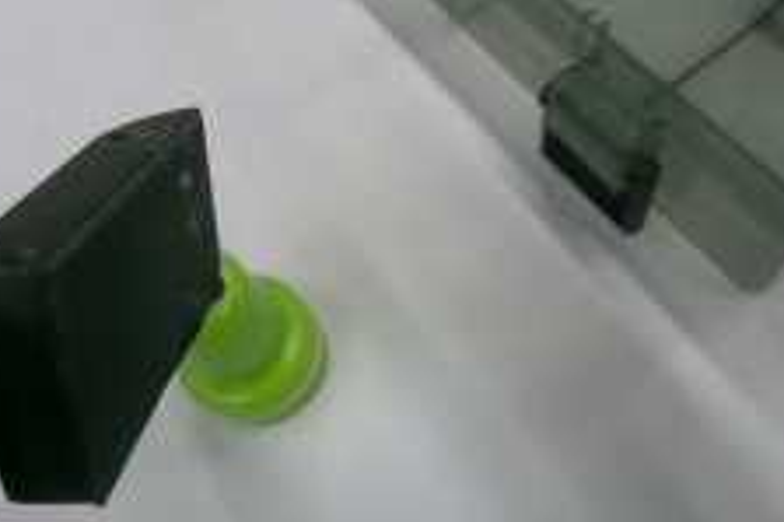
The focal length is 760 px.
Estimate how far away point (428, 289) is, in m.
0.157
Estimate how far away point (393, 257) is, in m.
0.161
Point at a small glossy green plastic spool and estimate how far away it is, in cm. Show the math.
Location: (253, 366)
Edges: (235, 415), (284, 284)
Span in pixels = sqrt((284 - 235)^2 + (415 - 284)^2) = 140 px
Physical span: about 2.5 cm
Depth = focal length * physical span / span in pixels = 760 * 2.5 / 140 = 13.6 cm
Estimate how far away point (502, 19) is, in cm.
15.7
